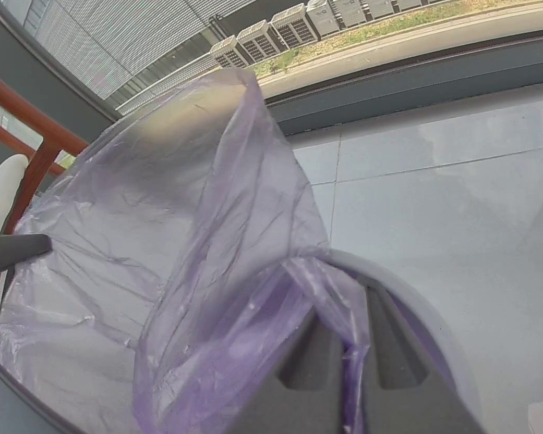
The depth at point [436, 183] is 37.6 cm.
In this photo, of point [407, 273] and point [332, 187], the more distant one is point [332, 187].
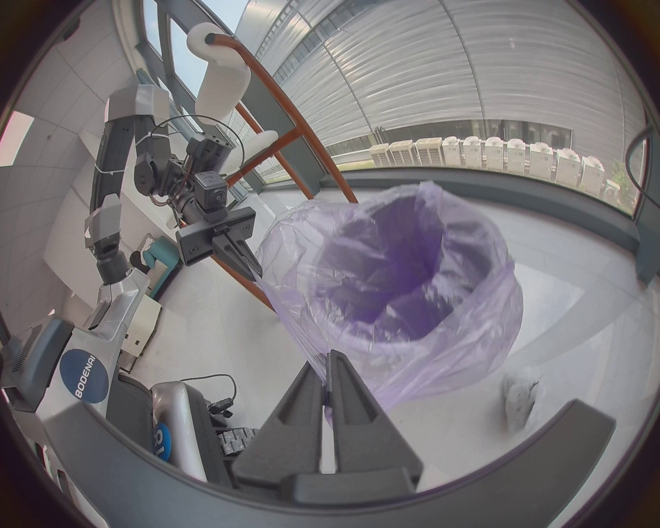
The depth at point [489, 208] is 39.4 cm.
In this photo, of point [244, 195] and point [254, 377], the more distant one is point [244, 195].
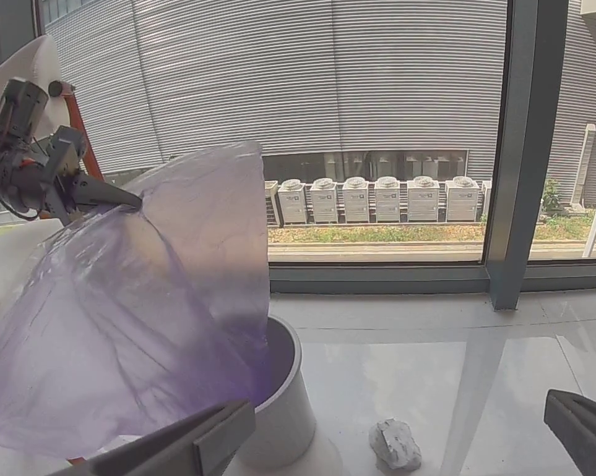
The depth at point [219, 12] is 73.1 cm.
In this photo, of point [414, 60] and point [412, 203], the more distant one is point [412, 203].
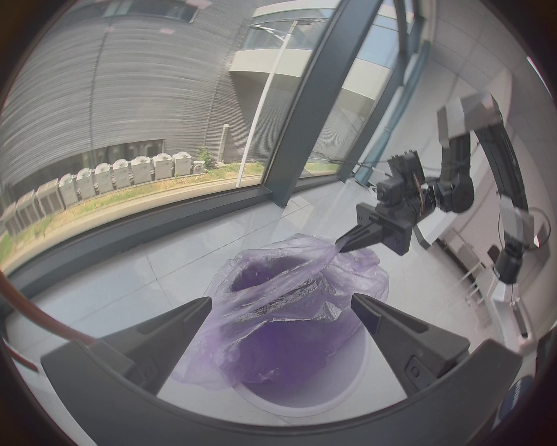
The depth at point [300, 166] is 69.2 cm.
In this photo, of point [352, 146] and point [303, 190], the more distant one is point [352, 146].
